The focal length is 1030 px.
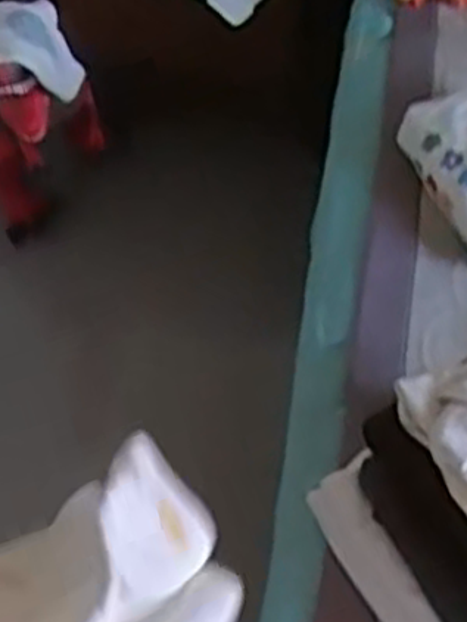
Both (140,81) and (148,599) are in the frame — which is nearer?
(148,599)

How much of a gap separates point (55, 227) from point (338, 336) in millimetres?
866

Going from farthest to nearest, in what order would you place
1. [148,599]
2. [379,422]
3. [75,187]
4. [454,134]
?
[75,187] > [454,134] > [379,422] > [148,599]

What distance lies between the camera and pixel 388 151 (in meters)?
1.077

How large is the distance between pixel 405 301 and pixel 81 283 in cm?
94.3

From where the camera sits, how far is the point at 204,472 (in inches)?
80.14

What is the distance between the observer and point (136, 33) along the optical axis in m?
1.408

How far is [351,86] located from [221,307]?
2.469 feet

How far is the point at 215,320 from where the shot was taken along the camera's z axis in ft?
6.140

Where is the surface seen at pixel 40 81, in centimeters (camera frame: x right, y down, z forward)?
(-22.9, -27.2, 123.0)

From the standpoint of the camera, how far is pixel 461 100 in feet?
3.383

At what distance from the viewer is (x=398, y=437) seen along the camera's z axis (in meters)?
0.767

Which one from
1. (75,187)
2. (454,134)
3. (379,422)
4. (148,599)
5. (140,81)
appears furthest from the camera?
(75,187)

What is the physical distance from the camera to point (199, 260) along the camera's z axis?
5.860ft

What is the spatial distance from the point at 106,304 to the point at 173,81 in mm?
498

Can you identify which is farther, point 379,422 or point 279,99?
point 279,99

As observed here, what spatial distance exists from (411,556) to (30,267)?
3.808 ft

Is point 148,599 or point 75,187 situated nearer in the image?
point 148,599

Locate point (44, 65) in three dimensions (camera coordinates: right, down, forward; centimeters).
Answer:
(-22.3, -29.0, 122.4)

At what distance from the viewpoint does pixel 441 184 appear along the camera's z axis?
100.1 cm

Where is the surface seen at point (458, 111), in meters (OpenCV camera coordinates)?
(0.223, -0.198, 1.024)

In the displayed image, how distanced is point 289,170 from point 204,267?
9.90 inches

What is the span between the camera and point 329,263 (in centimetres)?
102.6
